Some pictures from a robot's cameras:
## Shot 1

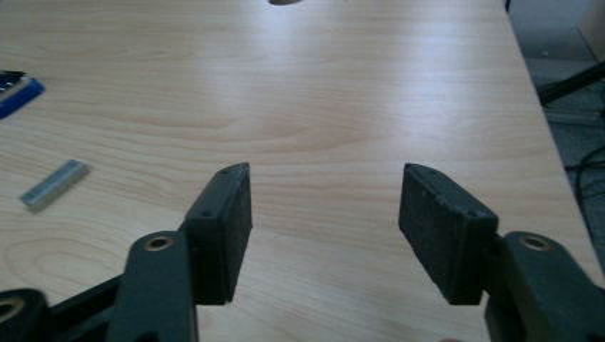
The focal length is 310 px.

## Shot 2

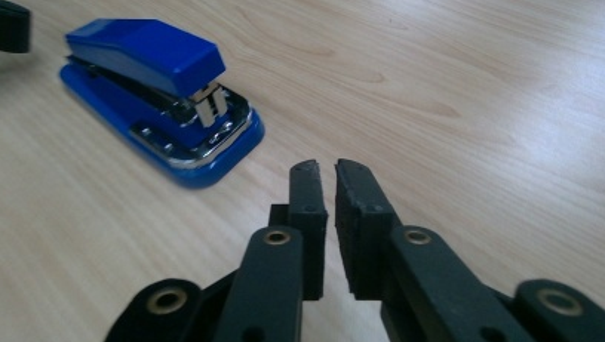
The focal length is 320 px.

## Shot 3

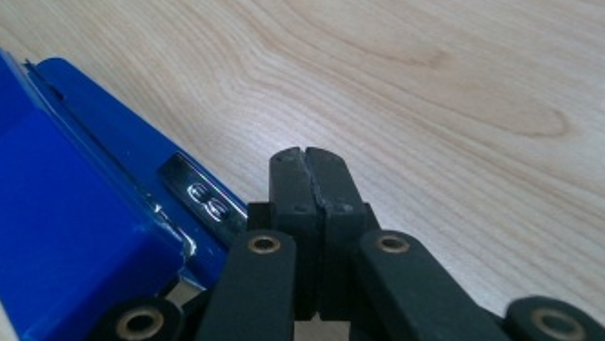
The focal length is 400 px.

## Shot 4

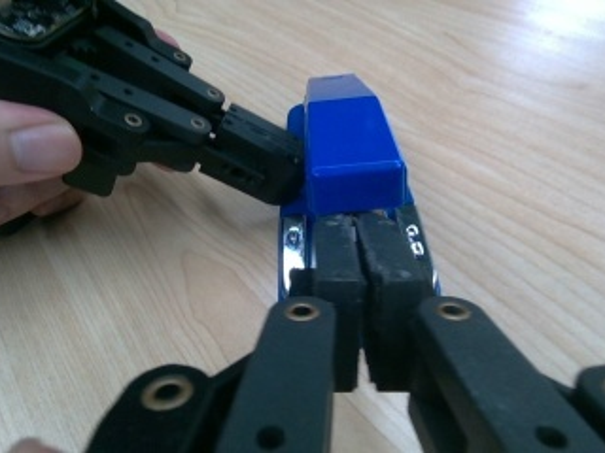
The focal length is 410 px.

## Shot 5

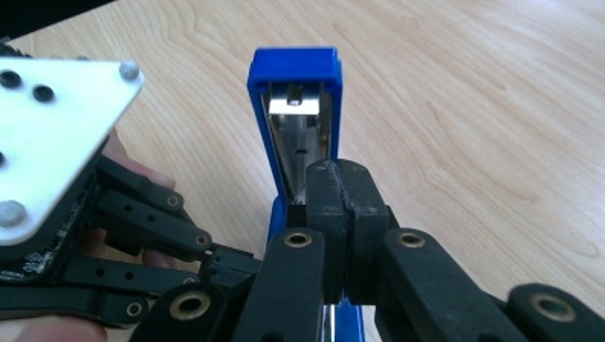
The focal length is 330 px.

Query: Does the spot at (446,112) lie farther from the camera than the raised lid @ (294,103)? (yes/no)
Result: Yes
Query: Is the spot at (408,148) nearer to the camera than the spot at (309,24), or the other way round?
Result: spot at (408,148)
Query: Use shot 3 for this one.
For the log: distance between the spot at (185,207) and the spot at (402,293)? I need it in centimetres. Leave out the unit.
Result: 5.4
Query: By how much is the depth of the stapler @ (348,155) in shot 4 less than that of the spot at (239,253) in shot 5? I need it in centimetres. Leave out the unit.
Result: 4.4
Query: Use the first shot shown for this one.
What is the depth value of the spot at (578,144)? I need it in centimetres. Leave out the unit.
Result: 117.8
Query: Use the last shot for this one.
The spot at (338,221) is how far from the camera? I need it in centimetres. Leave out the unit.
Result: 7.7
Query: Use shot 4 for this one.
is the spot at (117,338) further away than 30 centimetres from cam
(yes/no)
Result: No
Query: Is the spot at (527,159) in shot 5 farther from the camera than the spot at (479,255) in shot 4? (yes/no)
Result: Yes
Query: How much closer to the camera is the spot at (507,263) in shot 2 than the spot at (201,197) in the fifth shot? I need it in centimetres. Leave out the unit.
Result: 8.3
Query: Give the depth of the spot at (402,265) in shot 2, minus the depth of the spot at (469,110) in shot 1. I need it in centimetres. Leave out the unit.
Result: -14.1
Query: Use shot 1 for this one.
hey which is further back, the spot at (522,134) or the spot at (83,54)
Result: spot at (83,54)
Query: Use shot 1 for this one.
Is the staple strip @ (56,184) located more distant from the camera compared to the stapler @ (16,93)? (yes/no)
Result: No
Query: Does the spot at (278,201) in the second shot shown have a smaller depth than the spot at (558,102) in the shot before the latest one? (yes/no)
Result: Yes
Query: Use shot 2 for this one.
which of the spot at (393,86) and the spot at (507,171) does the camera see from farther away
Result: spot at (393,86)
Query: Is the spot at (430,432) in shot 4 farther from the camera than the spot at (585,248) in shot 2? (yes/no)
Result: No
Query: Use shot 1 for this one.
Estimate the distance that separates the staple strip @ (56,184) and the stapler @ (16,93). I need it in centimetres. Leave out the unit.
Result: 15.1
